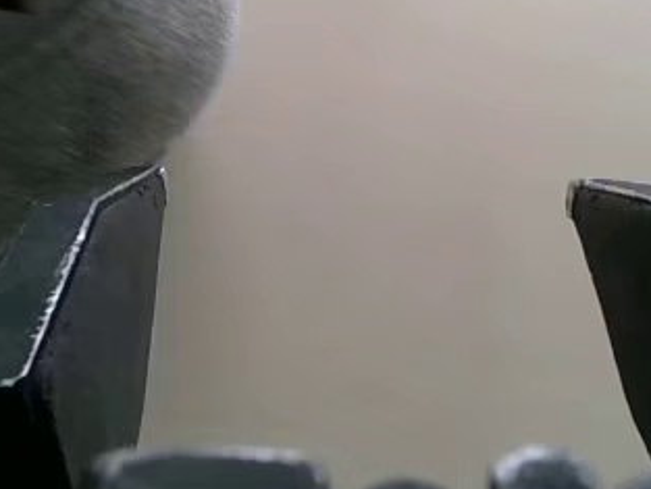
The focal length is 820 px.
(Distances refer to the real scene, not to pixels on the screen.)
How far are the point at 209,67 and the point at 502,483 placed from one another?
0.089 m

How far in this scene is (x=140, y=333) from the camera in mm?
93

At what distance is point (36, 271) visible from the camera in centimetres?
7.1

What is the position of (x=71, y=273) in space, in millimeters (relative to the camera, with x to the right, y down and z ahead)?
(-22, 2, 71)

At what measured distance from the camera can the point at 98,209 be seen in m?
0.083

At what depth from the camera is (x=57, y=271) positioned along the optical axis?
0.234 ft

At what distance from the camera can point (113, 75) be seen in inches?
4.60

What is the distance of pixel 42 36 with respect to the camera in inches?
4.26

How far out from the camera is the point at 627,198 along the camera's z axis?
9.1cm

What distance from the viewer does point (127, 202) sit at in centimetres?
9.4

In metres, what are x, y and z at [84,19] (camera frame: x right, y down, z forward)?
(-0.033, -0.031, 0.110)

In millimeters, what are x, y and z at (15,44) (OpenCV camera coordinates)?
(-41, -27, 106)

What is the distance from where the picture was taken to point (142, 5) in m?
0.114
